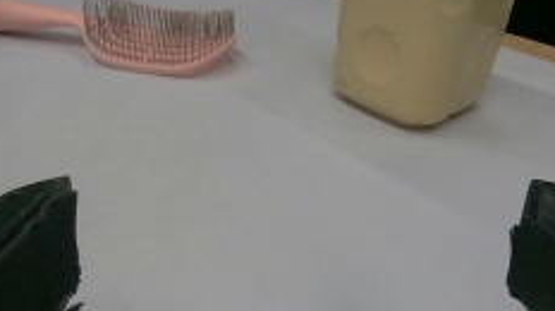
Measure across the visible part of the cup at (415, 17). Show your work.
Actual span ≈ 9.7 cm
Opposite edges: (341, 6), (504, 31)
Span in the image = √((504 - 341)² + (31 - 6)²) = 165 px
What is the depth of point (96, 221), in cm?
24.6
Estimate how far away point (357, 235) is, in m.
0.24
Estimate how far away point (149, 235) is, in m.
0.24
